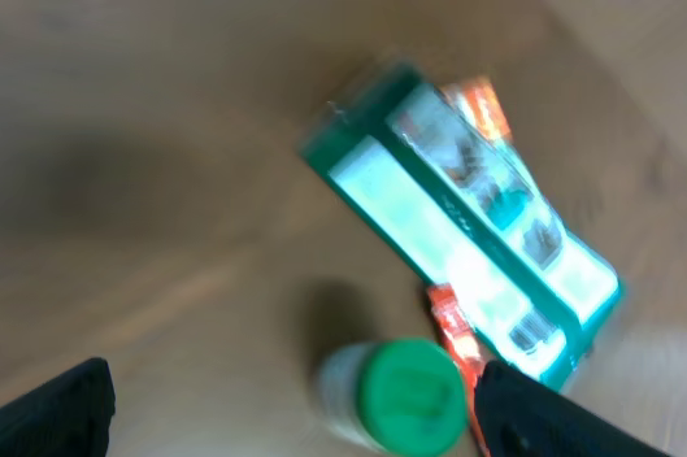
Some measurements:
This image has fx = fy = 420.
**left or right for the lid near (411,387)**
Right

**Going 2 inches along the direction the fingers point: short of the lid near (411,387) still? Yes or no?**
Yes

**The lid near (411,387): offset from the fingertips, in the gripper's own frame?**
2.7 inches to the right, then 4.3 inches down, then 4.1 inches forward

